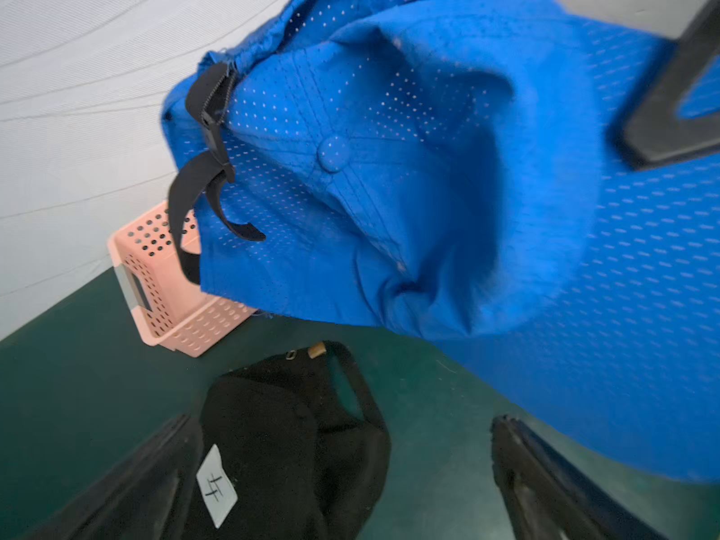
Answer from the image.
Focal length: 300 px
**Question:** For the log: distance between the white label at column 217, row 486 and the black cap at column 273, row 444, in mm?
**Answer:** 61 mm

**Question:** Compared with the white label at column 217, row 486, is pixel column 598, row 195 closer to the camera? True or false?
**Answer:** true

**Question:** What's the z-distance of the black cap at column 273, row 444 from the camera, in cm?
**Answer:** 27.0 cm

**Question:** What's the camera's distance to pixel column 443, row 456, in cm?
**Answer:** 32.1 cm

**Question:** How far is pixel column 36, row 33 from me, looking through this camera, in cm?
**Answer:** 30.8 cm

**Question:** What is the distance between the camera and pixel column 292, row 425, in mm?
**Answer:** 287 mm

